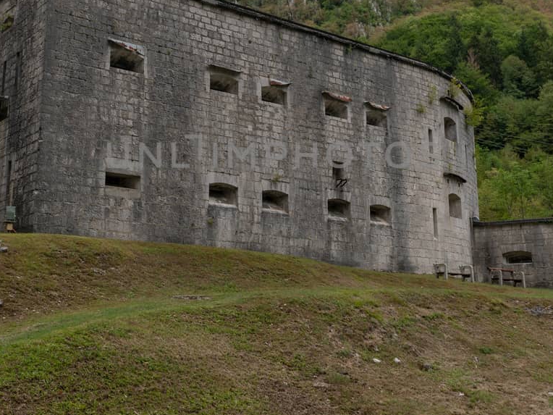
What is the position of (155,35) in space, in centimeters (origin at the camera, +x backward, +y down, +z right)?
(-1988, -443, -312)

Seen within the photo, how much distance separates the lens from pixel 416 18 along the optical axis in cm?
6364

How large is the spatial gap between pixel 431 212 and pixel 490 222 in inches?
128

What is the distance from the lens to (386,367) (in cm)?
1290

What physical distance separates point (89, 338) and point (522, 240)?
735 inches

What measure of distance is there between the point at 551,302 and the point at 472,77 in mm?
40272

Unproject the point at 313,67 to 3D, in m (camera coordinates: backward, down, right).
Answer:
(-23.01, -4.14, 1.10)

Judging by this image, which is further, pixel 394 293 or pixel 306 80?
pixel 306 80

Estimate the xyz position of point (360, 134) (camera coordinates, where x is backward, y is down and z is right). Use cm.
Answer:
(-2364, -222, 255)

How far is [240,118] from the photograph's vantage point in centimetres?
2112

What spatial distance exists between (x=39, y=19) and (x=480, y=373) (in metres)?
12.6

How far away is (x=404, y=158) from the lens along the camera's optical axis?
2456cm

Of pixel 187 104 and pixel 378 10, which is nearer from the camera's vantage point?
pixel 187 104

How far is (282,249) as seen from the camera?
70.0 ft

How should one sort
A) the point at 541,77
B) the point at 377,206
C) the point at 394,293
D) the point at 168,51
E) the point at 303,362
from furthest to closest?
the point at 541,77
the point at 377,206
the point at 168,51
the point at 394,293
the point at 303,362

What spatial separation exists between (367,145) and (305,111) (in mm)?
2463

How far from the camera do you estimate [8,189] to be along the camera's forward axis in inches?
729

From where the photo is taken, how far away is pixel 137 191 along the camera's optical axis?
18.9 meters

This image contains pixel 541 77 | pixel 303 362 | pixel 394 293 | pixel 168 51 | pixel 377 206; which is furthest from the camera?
pixel 541 77

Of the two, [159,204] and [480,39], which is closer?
[159,204]

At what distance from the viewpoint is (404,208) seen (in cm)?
2417

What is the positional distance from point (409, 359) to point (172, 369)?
4531 mm

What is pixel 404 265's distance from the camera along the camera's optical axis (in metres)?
23.9
